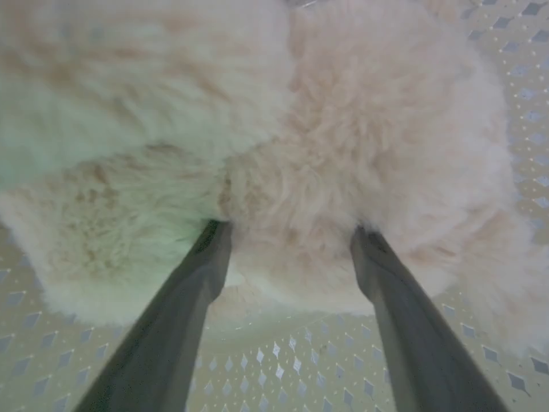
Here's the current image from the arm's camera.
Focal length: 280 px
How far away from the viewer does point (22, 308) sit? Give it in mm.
133mm
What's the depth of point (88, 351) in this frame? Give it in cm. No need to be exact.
16cm
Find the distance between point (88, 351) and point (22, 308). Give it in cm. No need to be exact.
4cm
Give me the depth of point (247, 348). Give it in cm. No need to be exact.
21cm
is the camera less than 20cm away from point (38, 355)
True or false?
true
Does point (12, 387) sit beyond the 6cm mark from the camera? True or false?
true
